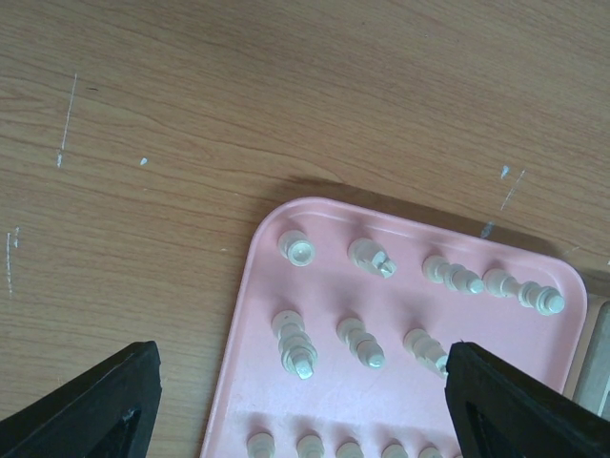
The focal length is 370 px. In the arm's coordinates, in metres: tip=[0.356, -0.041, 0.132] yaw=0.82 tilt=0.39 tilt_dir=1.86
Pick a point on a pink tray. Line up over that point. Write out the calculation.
Pink tray: at (391, 405)
Where the gripper would land: (262, 272)
Error right in the image: about 0.080 m
Error up in the image: about -0.089 m
Image right, in the arm's axes = (cos(yaw), sin(yaw)) = (cos(0.82), sin(0.82)) = (0.682, 0.731)
Image up, in the arm's axes = (-sin(yaw), cos(yaw)) = (-0.731, 0.682)
Move = error right * image right + error up * image up = 0.080 * (0.682, 0.731) + (-0.089) * (-0.731, 0.682) = (0.120, -0.002) m
Target = tip + move = (0.356, -0.041) + (0.120, -0.002) = (0.476, -0.043) m
Distance to move = sqrt(0.120^2 + (-0.002)^2) = 0.120 m
Lined up already (within 0.02 m)? 0.120 >= 0.02, so no
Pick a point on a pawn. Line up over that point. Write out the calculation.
Pawn: at (363, 345)
Where the gripper would land: (262, 272)
Error right in the image: about 0.048 m
Error up in the image: about -0.033 m
Image right, in the arm's axes = (cos(yaw), sin(yaw)) = (cos(0.82), sin(0.82)) = (0.682, 0.731)
Image up, in the arm's axes = (-sin(yaw), cos(yaw)) = (-0.731, 0.682)
Move = error right * image right + error up * image up = 0.048 * (0.682, 0.731) + (-0.033) * (-0.731, 0.682) = (0.057, 0.013) m
Target = tip + move = (0.356, -0.041) + (0.057, 0.013) = (0.413, -0.028) m
Distance to move = sqrt(0.057^2 + 0.013^2) = 0.058 m
Lined up already (within 0.02 m)? 0.058 >= 0.02, so no
